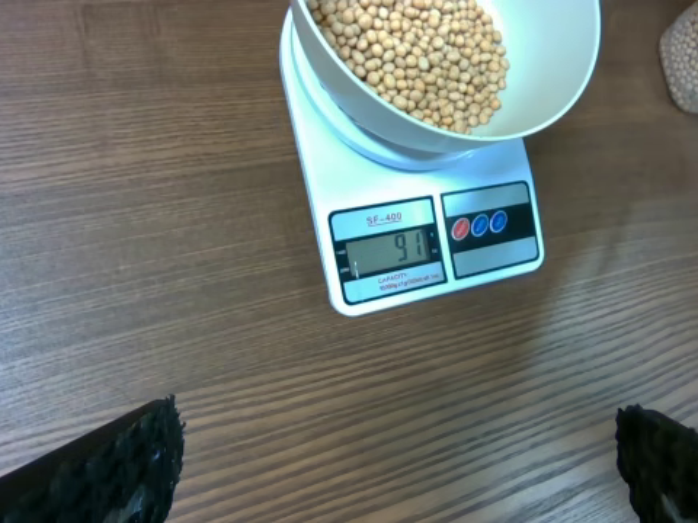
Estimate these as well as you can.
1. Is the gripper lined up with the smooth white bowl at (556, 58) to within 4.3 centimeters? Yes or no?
No.
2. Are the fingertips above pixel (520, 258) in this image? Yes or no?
No.
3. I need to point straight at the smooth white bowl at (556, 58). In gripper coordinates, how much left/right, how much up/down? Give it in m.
Right 0.08 meters and up 0.06 meters.
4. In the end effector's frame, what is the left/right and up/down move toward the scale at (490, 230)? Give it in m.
Right 0.05 meters and down 0.05 meters.
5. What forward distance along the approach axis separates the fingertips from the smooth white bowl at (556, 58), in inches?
9 inches.
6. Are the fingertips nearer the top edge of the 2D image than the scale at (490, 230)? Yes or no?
No.
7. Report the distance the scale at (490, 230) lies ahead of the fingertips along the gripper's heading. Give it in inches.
9 inches.
